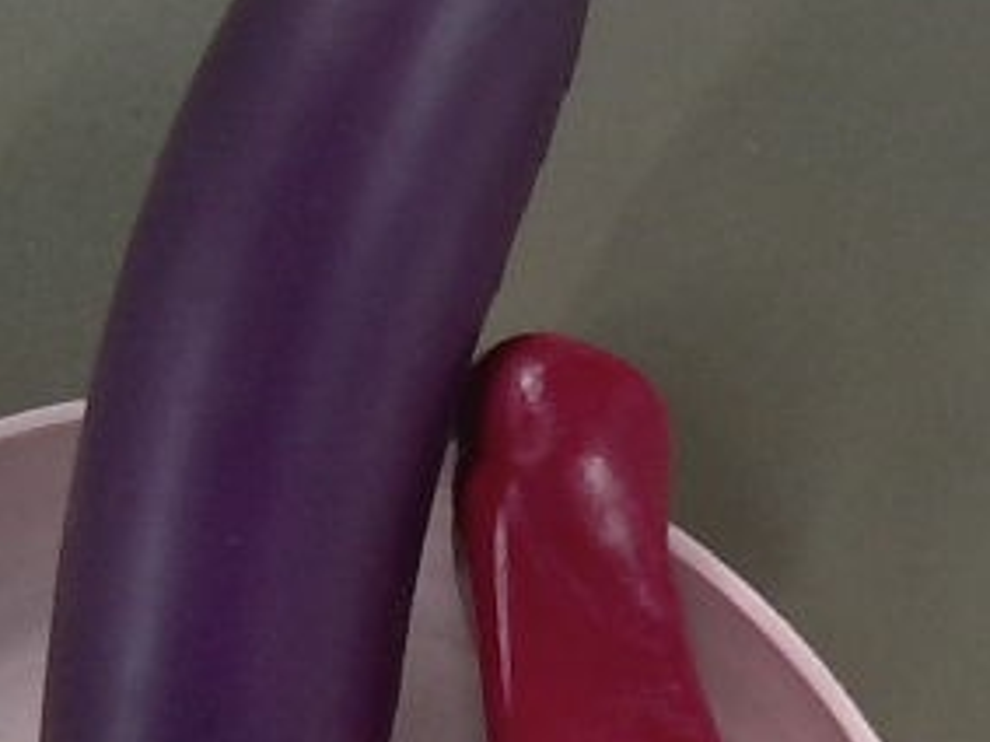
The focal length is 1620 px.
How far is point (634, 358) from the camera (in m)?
0.24
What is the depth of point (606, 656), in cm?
19.4
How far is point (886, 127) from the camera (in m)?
0.25
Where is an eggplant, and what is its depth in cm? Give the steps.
Position in the image: (344, 176)
Edges: (68, 515), (415, 583)
Apparent span = √((415 − 68)² + (583 − 515)²) = 354 px
Actual span ≈ 3.9 cm
Distance from the camera = focal length × actual span ÷ apparent span = 1620 × 3.9 ÷ 354 = 17.8 cm
